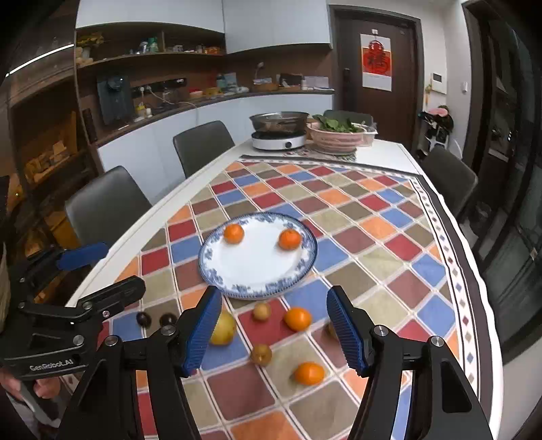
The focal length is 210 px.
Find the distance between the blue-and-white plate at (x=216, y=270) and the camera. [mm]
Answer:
The blue-and-white plate at (x=216, y=270) sits about 351 millimetres away.
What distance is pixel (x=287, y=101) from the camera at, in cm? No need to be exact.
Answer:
Depth: 170 centimetres.
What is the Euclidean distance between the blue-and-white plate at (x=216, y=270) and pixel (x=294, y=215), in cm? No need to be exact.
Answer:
Approximately 22 centimetres.
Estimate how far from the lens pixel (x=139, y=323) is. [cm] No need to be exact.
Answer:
Roughly 26 centimetres.
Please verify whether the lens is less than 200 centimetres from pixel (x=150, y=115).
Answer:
yep
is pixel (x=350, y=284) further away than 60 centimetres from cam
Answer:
nope
